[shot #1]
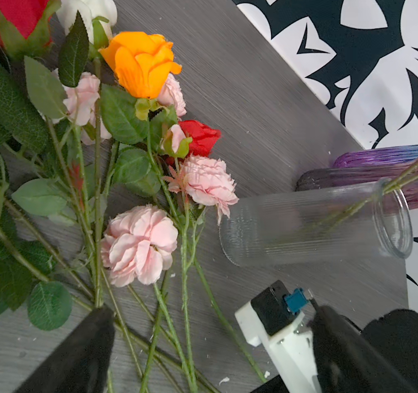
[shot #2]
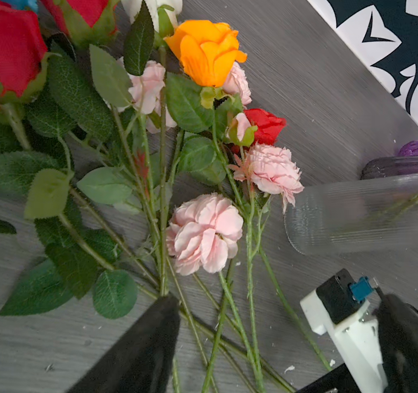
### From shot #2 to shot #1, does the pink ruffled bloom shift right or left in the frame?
Left

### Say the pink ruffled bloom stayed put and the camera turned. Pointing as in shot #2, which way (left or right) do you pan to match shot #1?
Right

